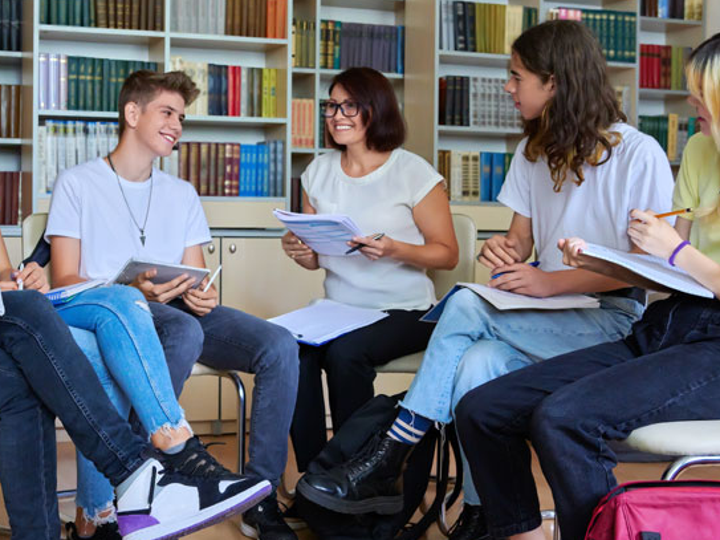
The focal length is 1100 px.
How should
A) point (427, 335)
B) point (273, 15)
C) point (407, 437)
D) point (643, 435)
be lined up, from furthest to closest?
point (273, 15)
point (427, 335)
point (407, 437)
point (643, 435)

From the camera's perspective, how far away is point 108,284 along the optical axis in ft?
7.85

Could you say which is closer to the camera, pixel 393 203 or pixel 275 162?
pixel 393 203

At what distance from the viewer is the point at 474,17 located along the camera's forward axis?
4.90m

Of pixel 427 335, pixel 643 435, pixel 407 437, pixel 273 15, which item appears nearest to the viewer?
pixel 643 435

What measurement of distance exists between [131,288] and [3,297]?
1.41 ft

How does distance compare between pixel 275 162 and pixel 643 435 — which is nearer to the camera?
pixel 643 435

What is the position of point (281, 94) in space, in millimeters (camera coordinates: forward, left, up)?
(4545, 325, 724)

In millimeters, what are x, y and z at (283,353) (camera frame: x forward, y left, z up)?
(2530, 178, -193)

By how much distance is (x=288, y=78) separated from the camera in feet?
14.7

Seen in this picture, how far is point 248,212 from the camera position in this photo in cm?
430

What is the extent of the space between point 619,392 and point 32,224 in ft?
5.19

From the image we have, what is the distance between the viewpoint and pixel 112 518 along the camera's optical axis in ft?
7.64

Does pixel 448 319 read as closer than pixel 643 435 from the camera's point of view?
No

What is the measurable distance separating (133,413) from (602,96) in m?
1.23

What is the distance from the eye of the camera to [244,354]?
256 cm

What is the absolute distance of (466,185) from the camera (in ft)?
16.2

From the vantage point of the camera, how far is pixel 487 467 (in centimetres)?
200

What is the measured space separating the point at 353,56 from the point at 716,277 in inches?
123

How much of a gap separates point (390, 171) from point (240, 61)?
198cm

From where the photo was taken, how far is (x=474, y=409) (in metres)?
2.01

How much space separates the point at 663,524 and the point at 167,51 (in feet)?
10.4

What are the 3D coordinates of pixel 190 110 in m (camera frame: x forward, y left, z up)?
(4.47, 0.70, 0.65)
